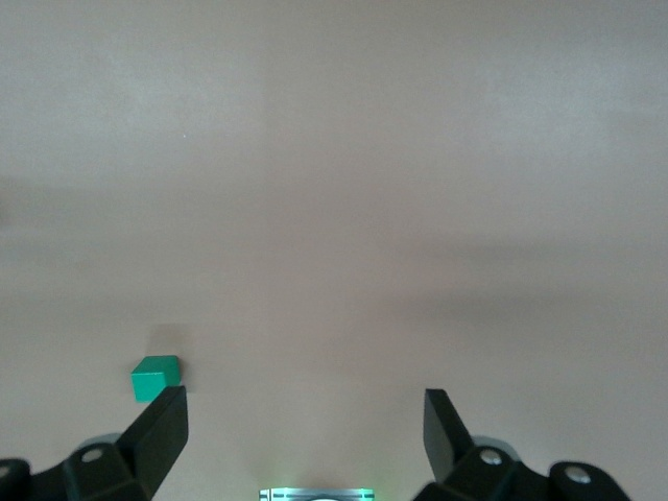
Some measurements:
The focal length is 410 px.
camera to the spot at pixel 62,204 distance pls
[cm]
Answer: 55.9
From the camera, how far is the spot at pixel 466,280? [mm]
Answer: 600
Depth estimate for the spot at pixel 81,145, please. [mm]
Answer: 541
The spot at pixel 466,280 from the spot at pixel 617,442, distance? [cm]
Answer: 40.3
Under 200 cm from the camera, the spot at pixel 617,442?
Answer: yes
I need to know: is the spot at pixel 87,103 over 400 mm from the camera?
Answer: yes
